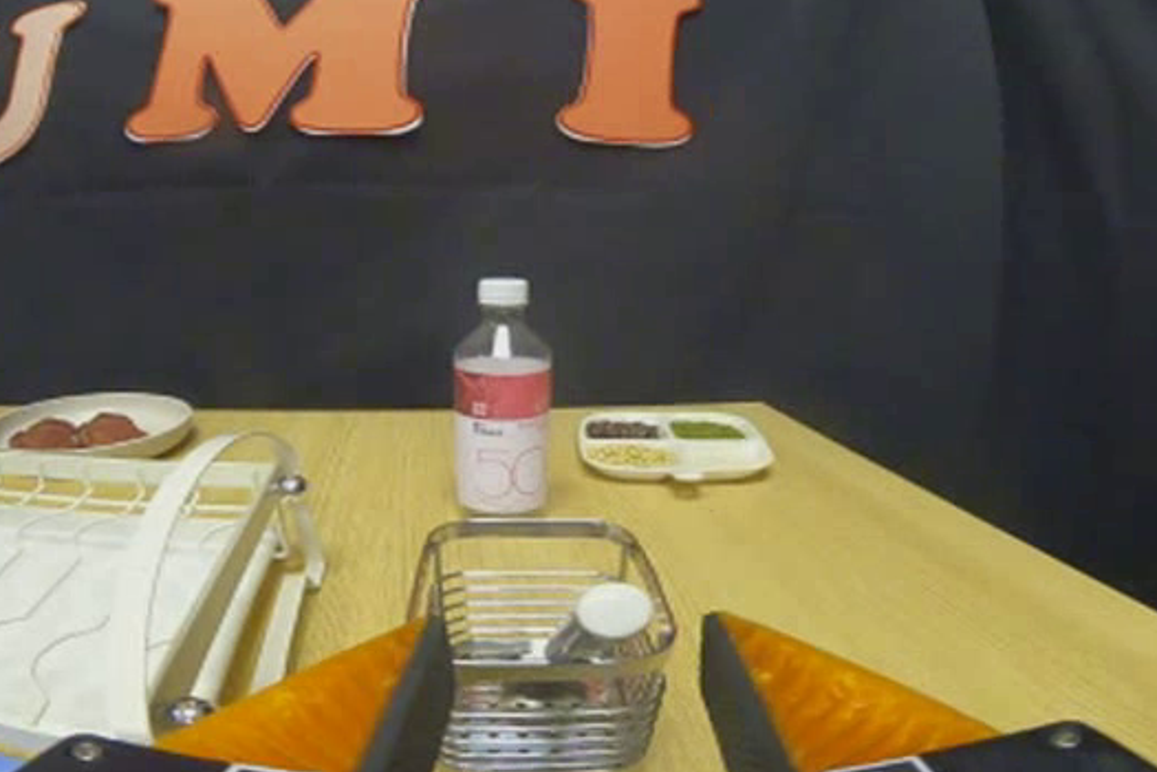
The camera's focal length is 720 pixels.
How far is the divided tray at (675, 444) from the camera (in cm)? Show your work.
Physical span ≈ 16.2 cm
Edges: (578, 446), (770, 446)
Span in the image = 770 − 578 = 192 px
Depth = focal length × physical span ÷ span in the image = 720 × 16.2 ÷ 192 = 60.8 cm
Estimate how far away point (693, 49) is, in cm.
71.1
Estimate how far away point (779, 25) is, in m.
0.72
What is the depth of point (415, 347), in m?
0.74
